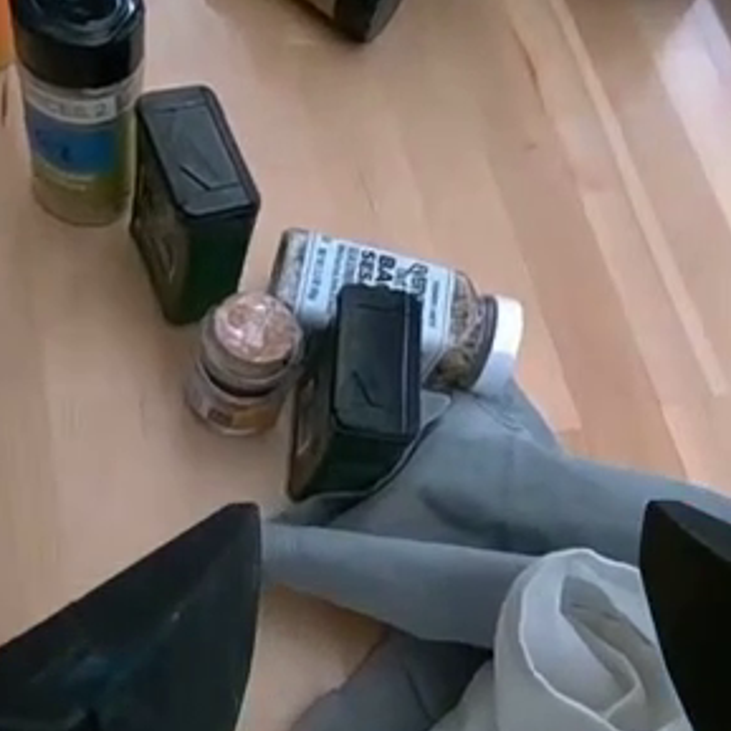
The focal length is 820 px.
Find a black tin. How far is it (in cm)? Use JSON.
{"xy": [196, 196], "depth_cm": 28.7}
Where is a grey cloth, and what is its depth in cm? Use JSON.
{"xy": [446, 524], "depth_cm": 29.4}
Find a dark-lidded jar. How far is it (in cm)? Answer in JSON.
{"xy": [77, 56], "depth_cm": 27.7}
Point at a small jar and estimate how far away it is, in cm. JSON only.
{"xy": [246, 357], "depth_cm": 29.3}
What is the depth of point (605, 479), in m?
0.286
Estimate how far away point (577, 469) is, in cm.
29.0
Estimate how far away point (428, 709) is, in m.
0.316
